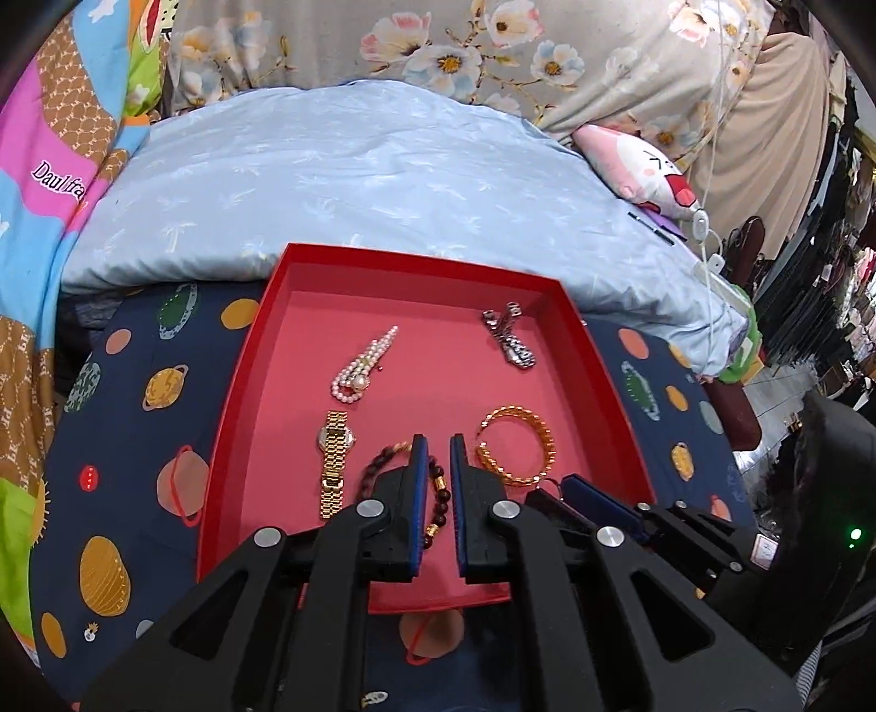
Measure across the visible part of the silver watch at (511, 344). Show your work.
Actual size ≈ 5.0 cm
Edge pixels: (501, 312), (519, 369)
Size in pixels = √((519 − 501)² + (369 − 312)²) = 60 px
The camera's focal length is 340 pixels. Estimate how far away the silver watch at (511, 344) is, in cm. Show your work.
Depth = focal length × actual size / size in pixels = 340 × 5.0 / 60 = 28.3 cm
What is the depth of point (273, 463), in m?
0.175
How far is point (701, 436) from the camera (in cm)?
28.1
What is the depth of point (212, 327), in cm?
22.7
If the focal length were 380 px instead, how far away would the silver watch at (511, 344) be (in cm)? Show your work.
Depth = focal length × actual size / size in pixels = 380 × 5.0 / 60 = 31.7 cm
